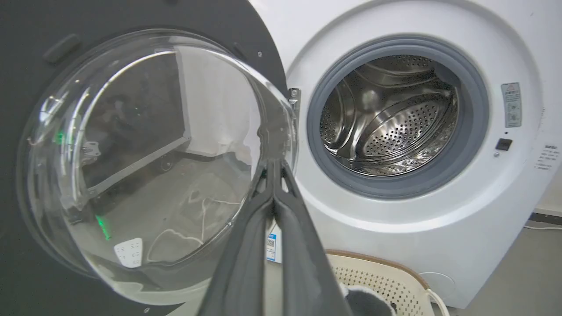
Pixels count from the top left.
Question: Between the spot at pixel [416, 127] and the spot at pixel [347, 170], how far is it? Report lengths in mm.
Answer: It comes to 389 mm.

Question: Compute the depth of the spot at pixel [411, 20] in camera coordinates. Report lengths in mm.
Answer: I'd estimate 349 mm.

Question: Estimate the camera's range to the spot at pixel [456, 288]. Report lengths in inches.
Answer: 20.2 in, roughly.

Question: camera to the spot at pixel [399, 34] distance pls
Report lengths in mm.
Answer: Maybe 363 mm.

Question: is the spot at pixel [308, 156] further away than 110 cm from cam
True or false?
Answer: False.

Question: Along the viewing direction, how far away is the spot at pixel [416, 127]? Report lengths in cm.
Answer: It's about 71.1 cm away.

